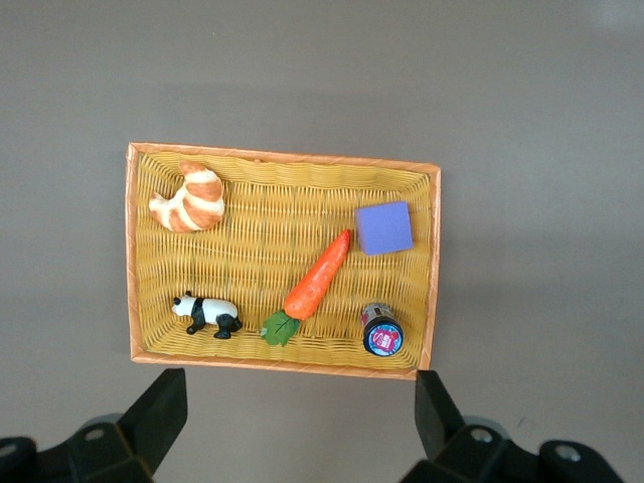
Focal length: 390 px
In this image, the croissant sits on the gripper's left.
Along the tool axis, the basket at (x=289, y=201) sits beyond the tool tip by 39.5 cm.
In the pointing direction, the distance still to close between the jaws and the croissant is 34.4 cm.
